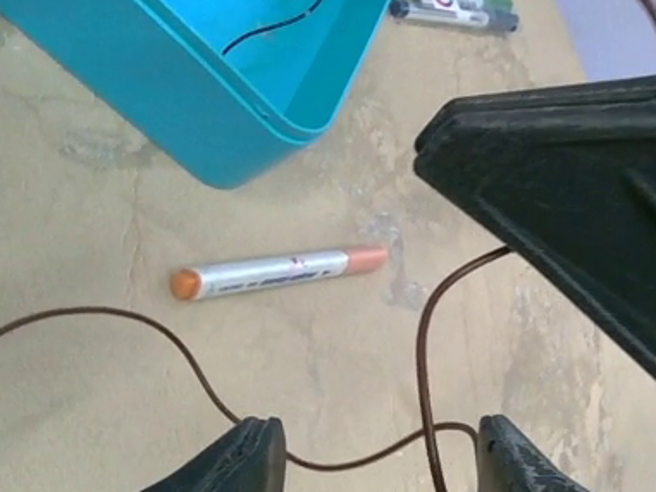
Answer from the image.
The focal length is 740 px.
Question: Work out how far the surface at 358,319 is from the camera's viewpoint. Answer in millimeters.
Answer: approximately 373 millimeters

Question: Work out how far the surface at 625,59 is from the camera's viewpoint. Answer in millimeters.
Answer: approximately 654 millimeters

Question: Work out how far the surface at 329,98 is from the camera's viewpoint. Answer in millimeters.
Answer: approximately 331 millimeters

